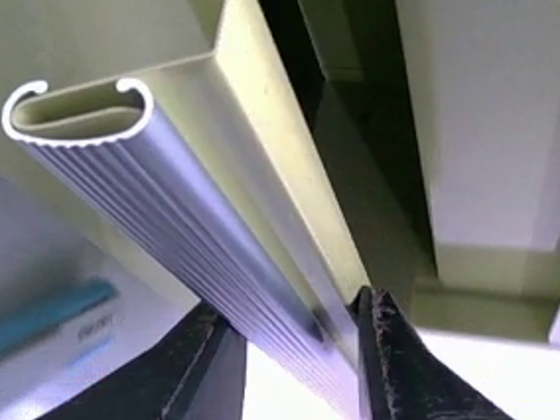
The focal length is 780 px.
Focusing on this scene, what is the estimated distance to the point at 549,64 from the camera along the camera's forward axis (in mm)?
131

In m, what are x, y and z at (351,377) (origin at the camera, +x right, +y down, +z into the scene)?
(0.016, 0.037, 0.171)

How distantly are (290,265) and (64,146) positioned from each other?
0.046 metres

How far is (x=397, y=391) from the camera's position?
91mm

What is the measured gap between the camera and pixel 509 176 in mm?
182

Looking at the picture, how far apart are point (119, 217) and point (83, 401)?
0.89 inches

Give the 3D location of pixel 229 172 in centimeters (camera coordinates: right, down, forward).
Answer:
(-0.5, -0.4, 8.4)

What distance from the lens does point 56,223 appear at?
7.64 inches

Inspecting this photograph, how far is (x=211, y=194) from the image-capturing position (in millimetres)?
82

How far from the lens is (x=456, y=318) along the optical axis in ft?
0.958

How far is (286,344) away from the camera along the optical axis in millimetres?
138

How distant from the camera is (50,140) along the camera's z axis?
2.74 inches

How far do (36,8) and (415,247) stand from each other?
0.702 ft

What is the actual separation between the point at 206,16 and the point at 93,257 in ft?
0.484

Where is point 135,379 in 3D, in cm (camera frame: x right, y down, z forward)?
(-1.8, 2.1, 9.7)

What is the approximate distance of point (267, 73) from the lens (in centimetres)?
7.8
